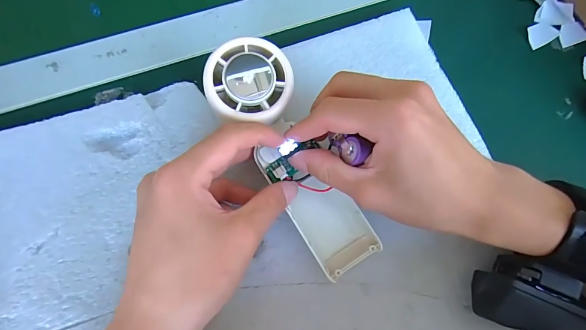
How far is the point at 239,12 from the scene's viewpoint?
0.299 metres

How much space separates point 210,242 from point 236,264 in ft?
0.061

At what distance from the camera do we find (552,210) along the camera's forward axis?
0.616 ft

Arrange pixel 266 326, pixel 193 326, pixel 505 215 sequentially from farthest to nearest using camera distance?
1. pixel 266 326
2. pixel 505 215
3. pixel 193 326

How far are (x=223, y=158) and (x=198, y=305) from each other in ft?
0.246

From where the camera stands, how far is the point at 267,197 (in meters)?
0.206

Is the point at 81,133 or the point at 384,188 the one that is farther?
the point at 81,133

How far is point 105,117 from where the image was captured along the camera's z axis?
0.256m

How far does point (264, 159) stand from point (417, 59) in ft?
0.515

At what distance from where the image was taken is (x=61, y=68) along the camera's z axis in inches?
10.99

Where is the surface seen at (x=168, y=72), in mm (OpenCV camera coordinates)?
(-104, -77, 285)

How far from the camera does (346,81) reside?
0.202 meters

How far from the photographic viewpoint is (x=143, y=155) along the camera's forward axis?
252mm

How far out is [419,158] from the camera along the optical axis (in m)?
0.170

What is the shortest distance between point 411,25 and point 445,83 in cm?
5.8

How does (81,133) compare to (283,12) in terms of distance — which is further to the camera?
(283,12)

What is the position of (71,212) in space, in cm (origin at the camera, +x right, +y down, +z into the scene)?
(-15.4, 3.3, 23.7)

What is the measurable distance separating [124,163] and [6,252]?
3.65 inches

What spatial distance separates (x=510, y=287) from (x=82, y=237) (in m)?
0.275

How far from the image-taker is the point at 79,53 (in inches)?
11.01

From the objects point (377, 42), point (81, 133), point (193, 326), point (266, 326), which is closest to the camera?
point (193, 326)

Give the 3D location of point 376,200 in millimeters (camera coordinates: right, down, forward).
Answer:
(47, 20, 192)

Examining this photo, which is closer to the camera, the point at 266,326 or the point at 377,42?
the point at 266,326
